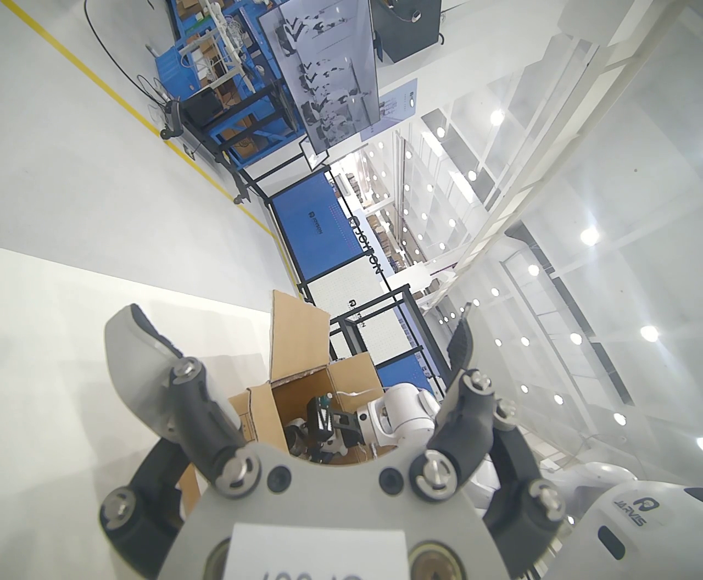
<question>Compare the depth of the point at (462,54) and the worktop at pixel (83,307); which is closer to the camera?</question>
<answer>worktop at pixel (83,307)</answer>
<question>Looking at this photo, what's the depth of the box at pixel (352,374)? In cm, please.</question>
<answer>61.7</answer>
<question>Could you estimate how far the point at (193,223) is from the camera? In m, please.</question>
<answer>1.865</answer>
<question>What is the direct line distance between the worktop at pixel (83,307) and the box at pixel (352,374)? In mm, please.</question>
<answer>498</answer>
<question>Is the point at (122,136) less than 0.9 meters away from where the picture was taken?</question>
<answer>no</answer>
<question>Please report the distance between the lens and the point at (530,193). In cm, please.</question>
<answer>463.7</answer>
